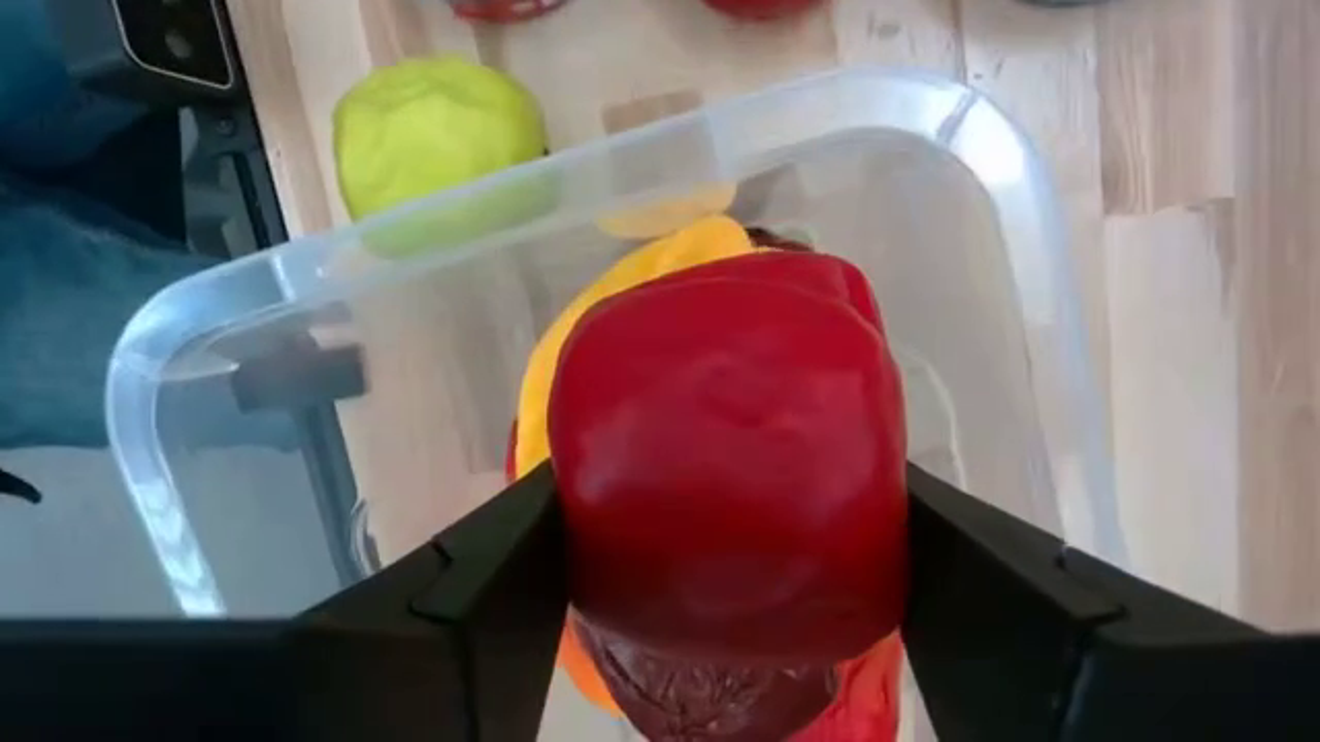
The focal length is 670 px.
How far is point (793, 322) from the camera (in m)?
0.083
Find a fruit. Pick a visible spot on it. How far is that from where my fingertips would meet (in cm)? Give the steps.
Where the fingertips would meet: at (725, 487), depth ~ 10.9 cm
Fruit: at (727, 394), depth ~ 8.1 cm
Ahead = object depth - fingertip depth = 8.1 - 10.9 = -2.8 cm
Right of the fingertips ~ -0.2 cm
Down from the fingertips ~ -1.6 cm
Total distance = sqrt(ahead**2 + right**2 + down**2) = sqrt((-2.8)**2 + (-0.2)**2 + (-1.6)**2) = 3.2 cm
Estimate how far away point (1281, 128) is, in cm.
23.3
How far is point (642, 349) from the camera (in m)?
0.085
